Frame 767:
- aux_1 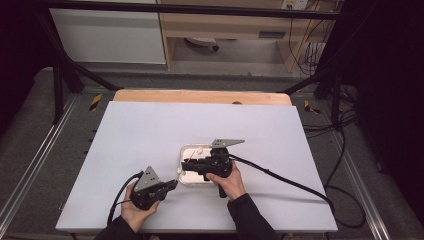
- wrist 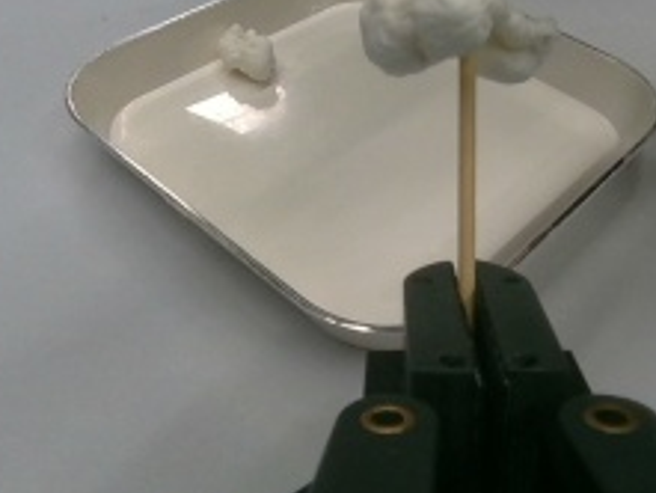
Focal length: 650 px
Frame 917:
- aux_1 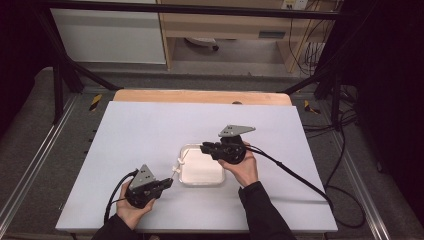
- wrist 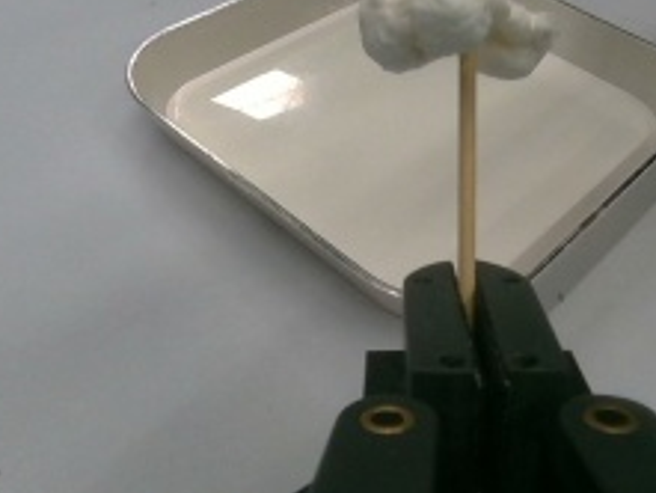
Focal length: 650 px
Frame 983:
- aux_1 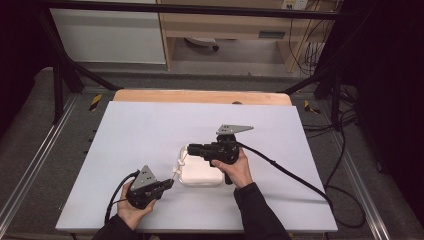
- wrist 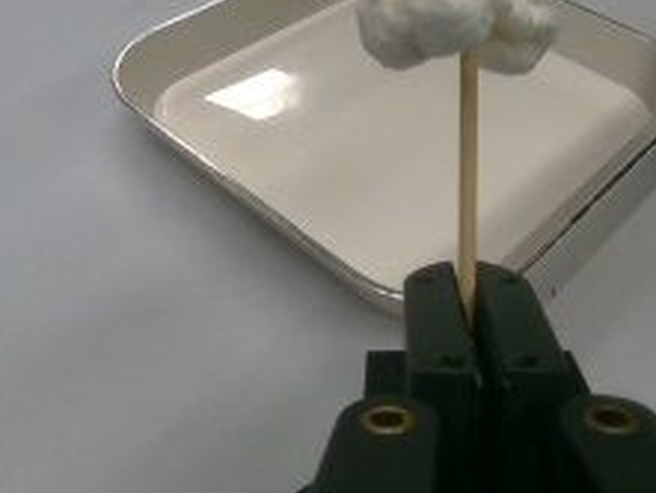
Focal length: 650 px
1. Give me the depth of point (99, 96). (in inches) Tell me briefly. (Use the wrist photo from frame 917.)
9.2 inches, roughly.
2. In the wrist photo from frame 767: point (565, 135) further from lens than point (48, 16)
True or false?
false
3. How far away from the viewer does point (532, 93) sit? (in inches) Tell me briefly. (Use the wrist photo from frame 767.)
Around 9.2 inches.
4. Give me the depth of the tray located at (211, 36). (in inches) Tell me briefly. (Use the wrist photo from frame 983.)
9.4 inches or so.
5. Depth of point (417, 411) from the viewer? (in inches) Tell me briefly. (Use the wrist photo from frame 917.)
That's 2.8 inches.
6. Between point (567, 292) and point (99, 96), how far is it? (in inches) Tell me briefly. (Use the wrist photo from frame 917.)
I get 6.7 inches.
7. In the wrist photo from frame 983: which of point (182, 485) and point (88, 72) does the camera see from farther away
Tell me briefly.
point (88, 72)
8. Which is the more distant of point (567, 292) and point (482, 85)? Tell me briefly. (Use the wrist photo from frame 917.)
Point (482, 85), it's more distant.
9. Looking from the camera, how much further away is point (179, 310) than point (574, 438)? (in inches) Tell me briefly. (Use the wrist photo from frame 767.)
The gap is 4.3 inches.
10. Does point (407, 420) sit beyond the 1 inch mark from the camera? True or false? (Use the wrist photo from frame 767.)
true
